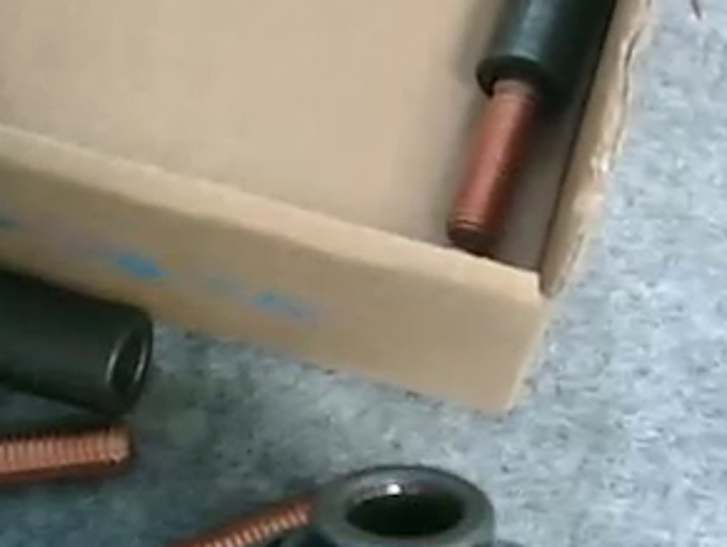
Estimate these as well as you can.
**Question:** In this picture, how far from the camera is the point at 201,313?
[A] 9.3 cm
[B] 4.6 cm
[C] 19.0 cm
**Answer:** [C] 19.0 cm

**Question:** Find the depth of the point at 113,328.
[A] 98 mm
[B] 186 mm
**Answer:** [B] 186 mm

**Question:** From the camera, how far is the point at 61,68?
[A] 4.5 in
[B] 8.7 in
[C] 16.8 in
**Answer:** [B] 8.7 in

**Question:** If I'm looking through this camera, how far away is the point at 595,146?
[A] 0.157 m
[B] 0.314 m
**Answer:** [A] 0.157 m

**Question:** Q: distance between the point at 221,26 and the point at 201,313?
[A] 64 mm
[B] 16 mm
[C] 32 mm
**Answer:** [A] 64 mm

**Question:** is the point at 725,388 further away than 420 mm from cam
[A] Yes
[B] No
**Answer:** [B] No

